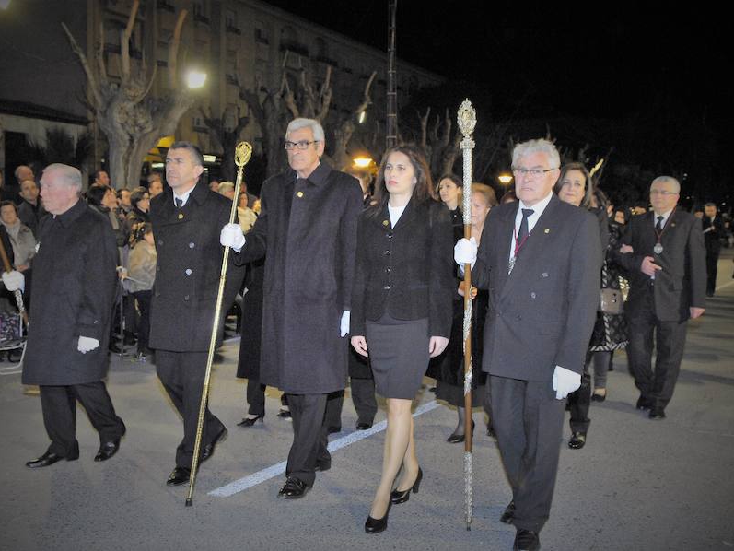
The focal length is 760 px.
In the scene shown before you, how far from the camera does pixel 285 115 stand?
34.1 meters

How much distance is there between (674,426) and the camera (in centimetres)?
664

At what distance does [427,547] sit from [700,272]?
13.3 feet

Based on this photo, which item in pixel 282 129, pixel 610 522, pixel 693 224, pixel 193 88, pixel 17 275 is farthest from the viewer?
pixel 282 129

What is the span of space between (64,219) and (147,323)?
3.99 m

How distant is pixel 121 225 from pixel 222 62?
31504mm

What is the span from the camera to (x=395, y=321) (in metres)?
4.39

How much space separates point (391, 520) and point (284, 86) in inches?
1387

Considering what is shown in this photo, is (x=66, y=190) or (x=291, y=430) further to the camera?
(x=291, y=430)

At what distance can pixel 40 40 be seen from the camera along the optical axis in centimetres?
2863

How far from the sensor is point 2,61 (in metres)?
27.1

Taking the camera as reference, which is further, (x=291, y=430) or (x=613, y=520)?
(x=291, y=430)

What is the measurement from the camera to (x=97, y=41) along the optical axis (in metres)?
31.0

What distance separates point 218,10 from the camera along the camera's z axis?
131ft

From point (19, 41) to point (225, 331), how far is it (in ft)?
72.5

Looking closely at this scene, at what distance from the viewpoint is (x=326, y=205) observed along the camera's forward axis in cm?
482

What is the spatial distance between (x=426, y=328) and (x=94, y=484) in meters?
2.47

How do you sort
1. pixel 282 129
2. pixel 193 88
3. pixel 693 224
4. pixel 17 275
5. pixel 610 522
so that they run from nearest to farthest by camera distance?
1. pixel 610 522
2. pixel 17 275
3. pixel 693 224
4. pixel 193 88
5. pixel 282 129

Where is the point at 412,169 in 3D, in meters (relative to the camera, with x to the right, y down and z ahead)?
(0.27, -0.62, 4.47)

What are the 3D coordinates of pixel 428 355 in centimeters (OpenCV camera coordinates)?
(36, 47, 445)

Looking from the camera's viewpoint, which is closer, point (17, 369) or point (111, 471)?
point (111, 471)

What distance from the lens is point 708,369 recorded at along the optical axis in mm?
9192

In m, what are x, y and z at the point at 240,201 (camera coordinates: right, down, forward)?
(-1.88, -1.11, 11.24)
